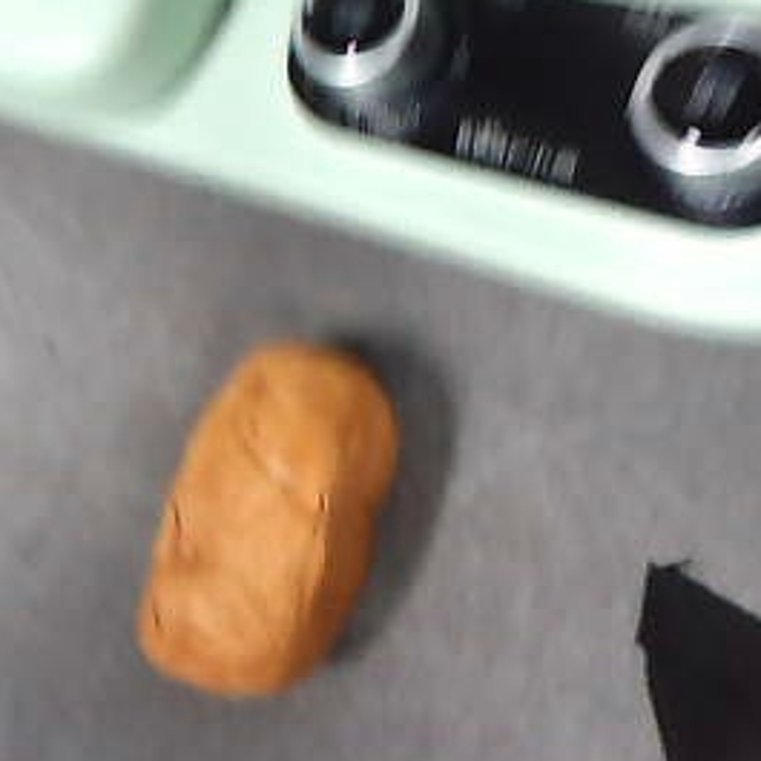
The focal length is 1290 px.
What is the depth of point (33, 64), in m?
0.340
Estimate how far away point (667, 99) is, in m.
0.271
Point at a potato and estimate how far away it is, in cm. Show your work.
Pixel: (268, 515)
Edges: (225, 693), (321, 341)
Size in the image = √((321 − 225)² + (693 − 341)²) = 365 px
Real size ≈ 9.3 cm
Depth = focal length × real size / size in the image = 1290 × 9.3 / 365 = 32.9 cm
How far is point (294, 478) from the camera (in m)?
0.317
